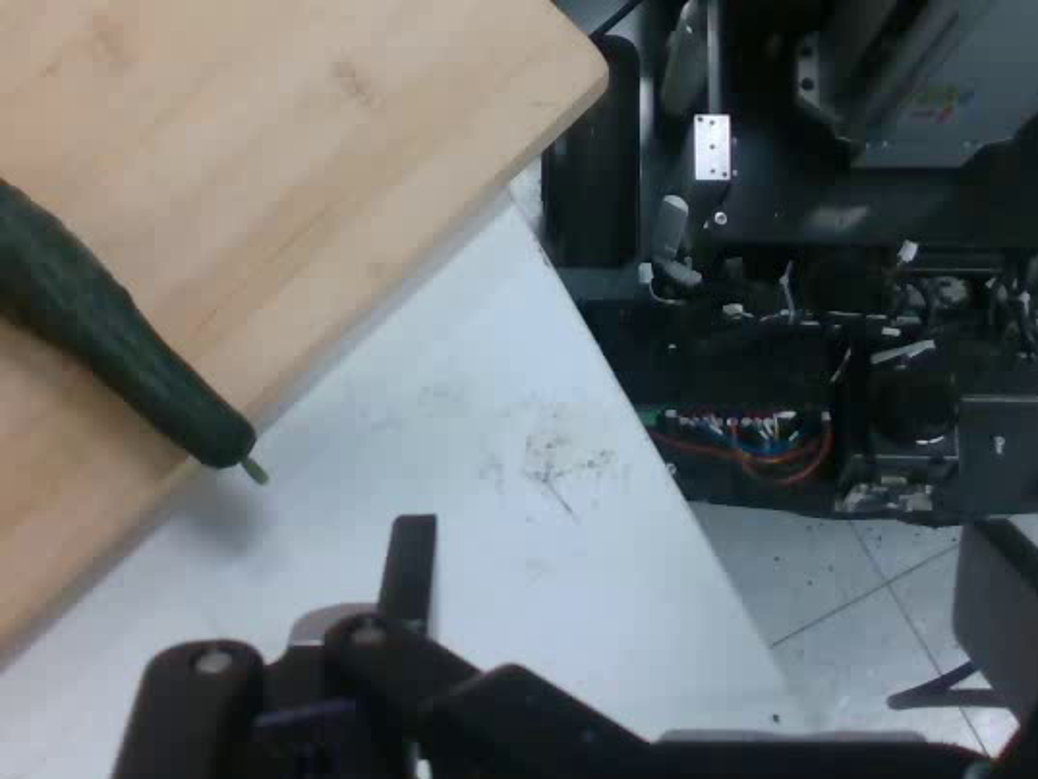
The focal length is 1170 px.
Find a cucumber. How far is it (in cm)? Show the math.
Location: (33, 290)
Edge pixels: (32, 332), (92, 251)
Size in pixels = √((92 - 32)² + (332 - 251)²) = 101 px
Physical size ≈ 3.2 cm
Depth = focal length · physical size / size in pixels = 1170 · 3.2 / 101 = 37.1 cm
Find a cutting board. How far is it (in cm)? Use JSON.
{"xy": [265, 91], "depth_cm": 41.0}
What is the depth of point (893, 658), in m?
1.213
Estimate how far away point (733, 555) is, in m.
1.235
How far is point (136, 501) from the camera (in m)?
0.375
